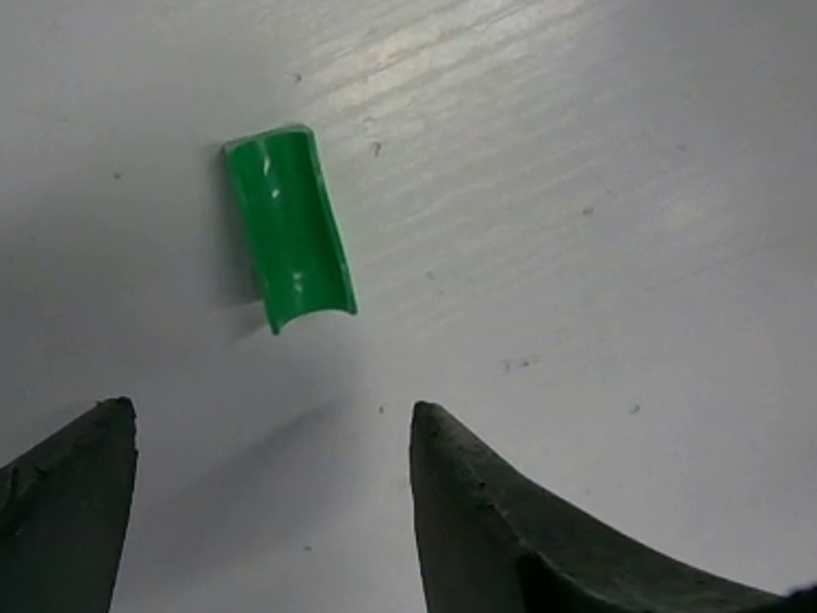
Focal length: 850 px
### Tell the distance of the fingers tips to the green container at pixel (274,167). Give it in cm.
4.4 cm

